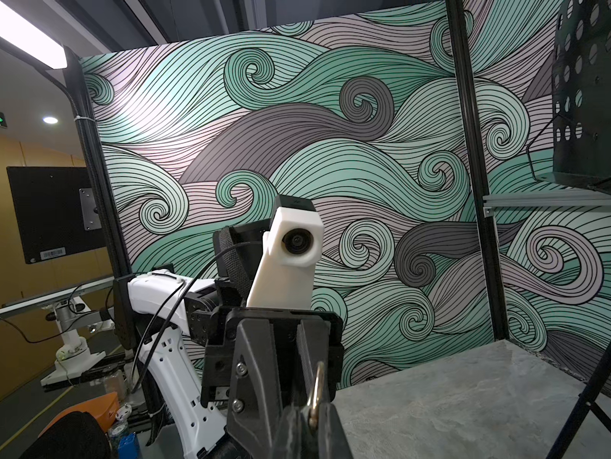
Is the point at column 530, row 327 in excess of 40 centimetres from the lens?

Yep.

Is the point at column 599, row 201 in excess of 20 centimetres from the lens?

Yep.

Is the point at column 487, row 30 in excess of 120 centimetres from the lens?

Nope.

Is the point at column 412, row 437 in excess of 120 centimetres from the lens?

Nope.

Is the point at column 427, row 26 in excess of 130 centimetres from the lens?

Nope.

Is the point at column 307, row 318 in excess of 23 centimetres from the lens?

Nope.

